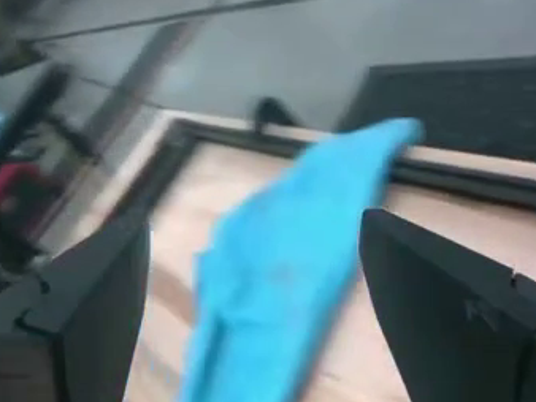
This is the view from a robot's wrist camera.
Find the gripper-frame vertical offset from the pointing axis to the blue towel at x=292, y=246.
down by 23.2 centimeters
